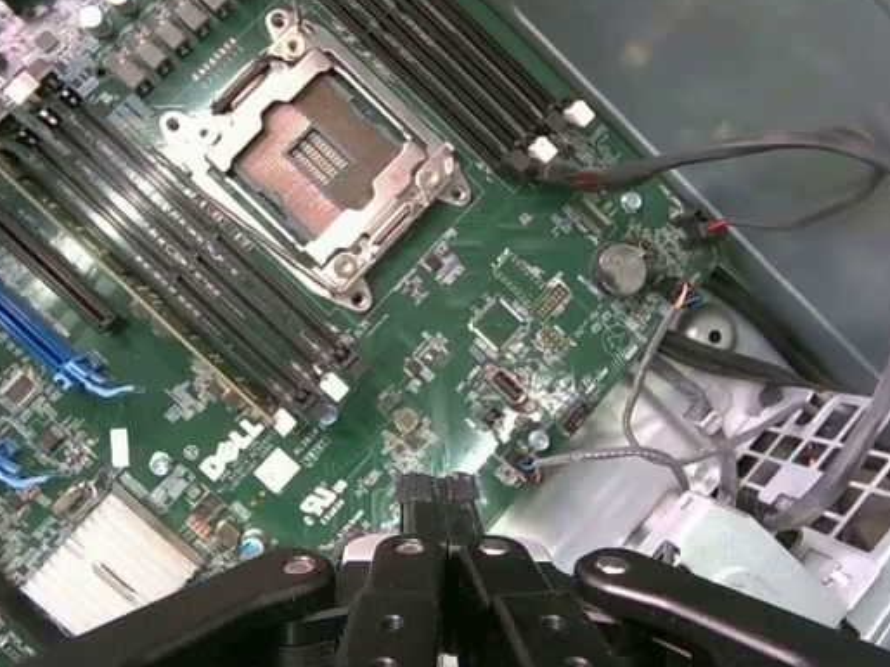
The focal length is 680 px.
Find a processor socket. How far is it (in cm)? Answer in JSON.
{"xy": [309, 151], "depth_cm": 25.6}
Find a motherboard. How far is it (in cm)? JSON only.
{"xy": [205, 264], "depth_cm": 24.7}
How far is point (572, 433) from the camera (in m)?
0.264
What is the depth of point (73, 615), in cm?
23.4
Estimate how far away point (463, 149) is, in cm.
26.5
